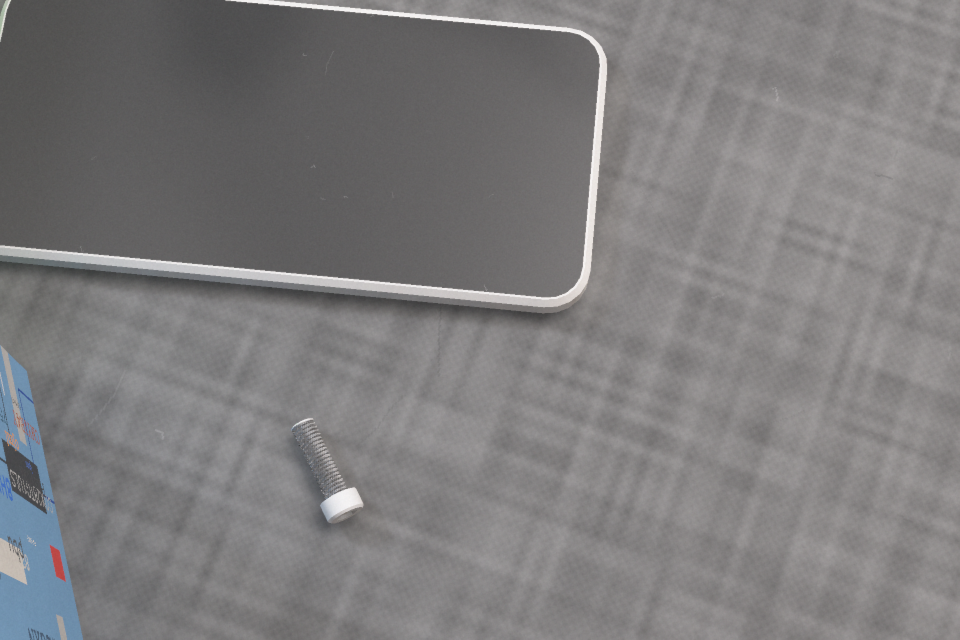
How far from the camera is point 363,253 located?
0.392 meters

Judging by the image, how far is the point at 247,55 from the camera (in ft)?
1.336

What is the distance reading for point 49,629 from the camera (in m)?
0.341

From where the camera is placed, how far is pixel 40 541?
1.166ft

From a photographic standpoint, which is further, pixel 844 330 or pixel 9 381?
pixel 844 330

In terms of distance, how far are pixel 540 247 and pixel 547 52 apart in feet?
0.172

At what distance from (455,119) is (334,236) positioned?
0.043m

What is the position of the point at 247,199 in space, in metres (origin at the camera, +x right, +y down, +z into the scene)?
(-0.057, -0.030, 0.396)

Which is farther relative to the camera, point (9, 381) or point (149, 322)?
point (149, 322)

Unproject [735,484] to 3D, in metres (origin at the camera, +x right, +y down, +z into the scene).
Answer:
(0.061, 0.039, 0.384)

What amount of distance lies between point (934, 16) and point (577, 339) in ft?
0.426

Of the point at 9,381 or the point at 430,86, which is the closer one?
the point at 9,381

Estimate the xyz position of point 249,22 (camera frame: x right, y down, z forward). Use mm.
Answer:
(-59, -76, 410)

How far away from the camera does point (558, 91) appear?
0.405 meters

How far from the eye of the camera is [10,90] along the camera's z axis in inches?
15.91

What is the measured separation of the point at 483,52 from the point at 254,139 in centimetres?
6.2

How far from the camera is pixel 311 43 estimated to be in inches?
16.08

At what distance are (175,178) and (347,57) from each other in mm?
53

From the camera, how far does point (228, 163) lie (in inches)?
15.70

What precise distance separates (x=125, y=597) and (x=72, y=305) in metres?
0.074

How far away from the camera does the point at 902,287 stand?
399 mm
